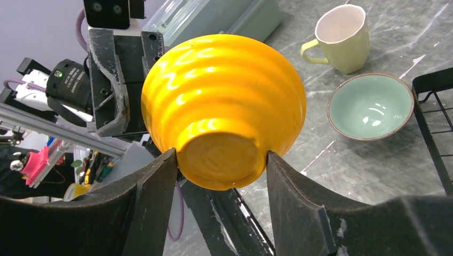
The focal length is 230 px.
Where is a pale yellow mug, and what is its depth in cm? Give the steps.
Location: (332, 28)
Edges: (315, 29), (369, 45)
Apparent size = sqrt((369 - 315)**2 + (45 - 29)**2) = 56 px
Physical size ~ 10.0 cm
Depth = focal length * physical size / apparent size = 230 * 10.0 / 56 = 41.1 cm
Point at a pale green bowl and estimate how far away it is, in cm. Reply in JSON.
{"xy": [370, 106], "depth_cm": 39.4}
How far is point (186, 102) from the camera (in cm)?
13.6
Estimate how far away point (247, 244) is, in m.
0.446
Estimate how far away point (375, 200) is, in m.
0.360
